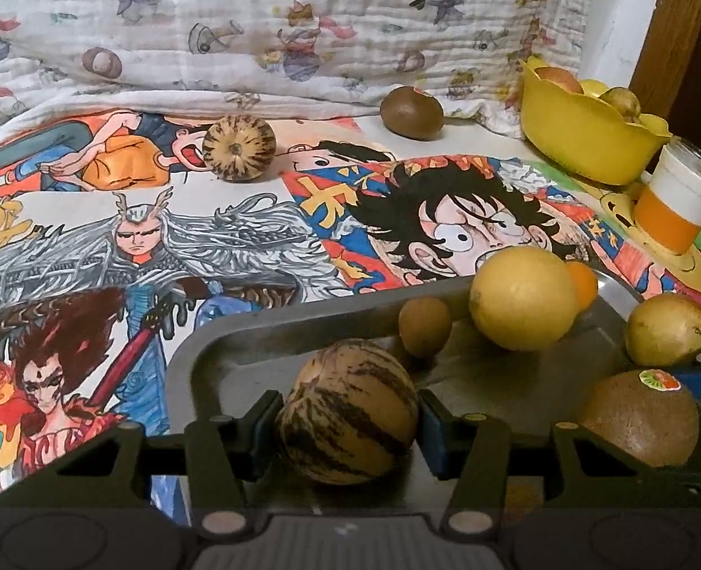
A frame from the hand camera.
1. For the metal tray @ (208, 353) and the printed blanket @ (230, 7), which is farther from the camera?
The printed blanket
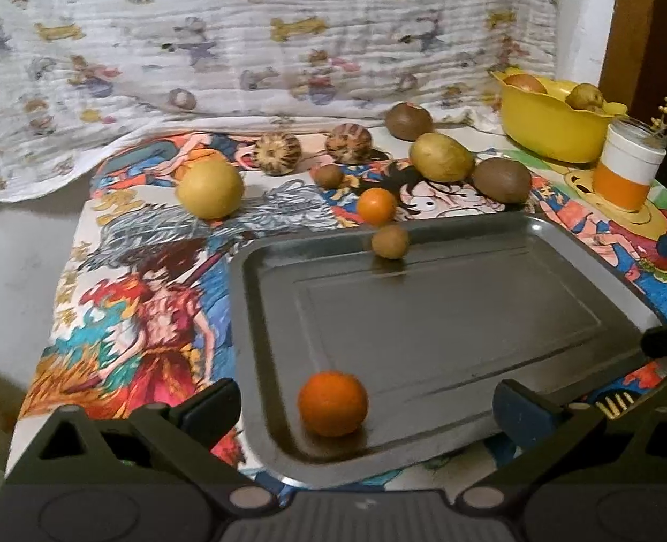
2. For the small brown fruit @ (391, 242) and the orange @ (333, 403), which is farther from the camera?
The small brown fruit
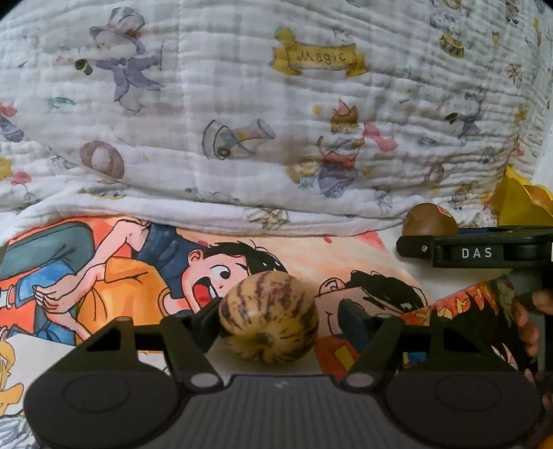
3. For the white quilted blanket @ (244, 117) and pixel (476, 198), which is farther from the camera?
Pixel (476, 198)
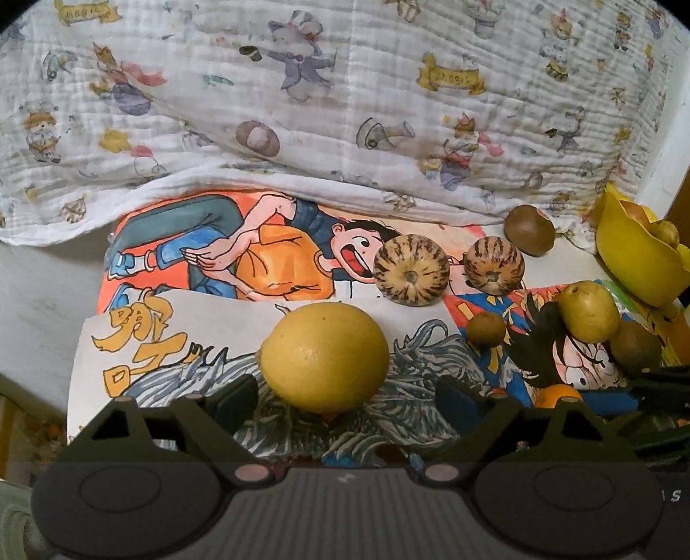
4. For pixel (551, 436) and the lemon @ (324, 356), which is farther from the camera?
The lemon @ (324, 356)
